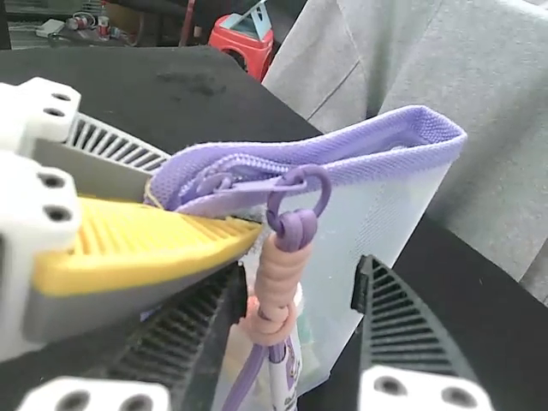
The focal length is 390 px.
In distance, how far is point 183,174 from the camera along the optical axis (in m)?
0.13

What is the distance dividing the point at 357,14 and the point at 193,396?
597 mm

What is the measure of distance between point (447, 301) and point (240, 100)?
0.37 meters

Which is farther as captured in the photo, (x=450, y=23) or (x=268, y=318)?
(x=450, y=23)

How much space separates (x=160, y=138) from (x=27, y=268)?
39.0 cm

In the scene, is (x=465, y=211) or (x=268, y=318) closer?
(x=268, y=318)

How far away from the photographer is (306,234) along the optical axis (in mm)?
118

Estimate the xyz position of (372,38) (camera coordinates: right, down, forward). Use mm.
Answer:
(132, -244, 567)

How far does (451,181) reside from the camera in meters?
0.51

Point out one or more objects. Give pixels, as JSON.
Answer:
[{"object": "knotted pink zipper cord", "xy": [276, 295]}]

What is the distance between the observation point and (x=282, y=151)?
0.13 metres

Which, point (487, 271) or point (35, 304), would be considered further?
point (487, 271)

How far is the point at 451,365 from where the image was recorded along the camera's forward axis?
0.273 ft

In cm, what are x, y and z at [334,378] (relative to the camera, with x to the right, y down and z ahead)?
(3.9, 12.7, 28.4)

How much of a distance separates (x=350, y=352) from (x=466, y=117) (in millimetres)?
337

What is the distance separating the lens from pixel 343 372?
0.948 ft

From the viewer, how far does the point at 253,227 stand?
0.408 feet

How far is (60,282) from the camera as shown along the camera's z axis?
0.07 meters
